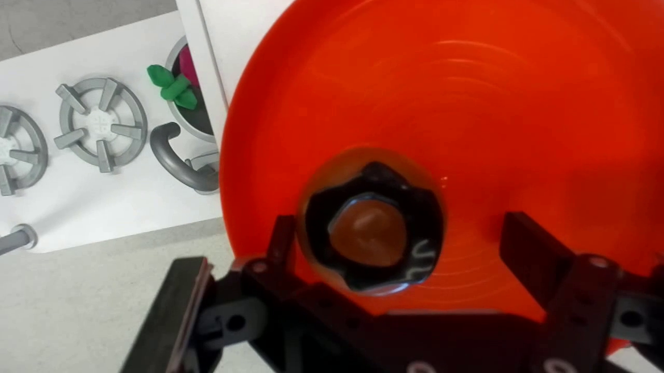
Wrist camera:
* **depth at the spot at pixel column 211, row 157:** 57.0 centimetres.
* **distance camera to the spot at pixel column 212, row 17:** 16.3 centimetres.
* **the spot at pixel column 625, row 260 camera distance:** 15.1 centimetres.
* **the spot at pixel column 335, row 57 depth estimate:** 15.9 centimetres.
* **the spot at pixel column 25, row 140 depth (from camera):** 57.1 centimetres.
